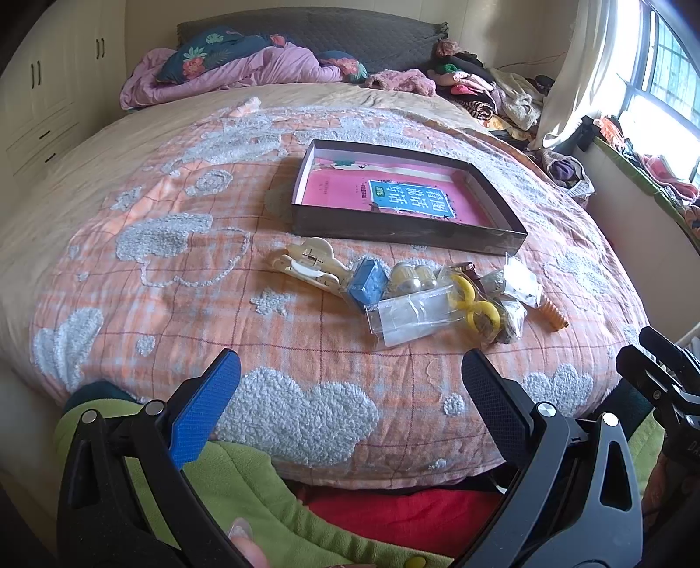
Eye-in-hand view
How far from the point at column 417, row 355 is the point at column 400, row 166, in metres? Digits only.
0.356
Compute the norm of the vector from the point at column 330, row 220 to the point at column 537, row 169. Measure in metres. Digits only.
0.729
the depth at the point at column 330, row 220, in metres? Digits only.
0.285
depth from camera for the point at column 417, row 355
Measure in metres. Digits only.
0.224
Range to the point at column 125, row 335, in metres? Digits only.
0.194
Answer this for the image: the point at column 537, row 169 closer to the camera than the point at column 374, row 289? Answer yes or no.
No.
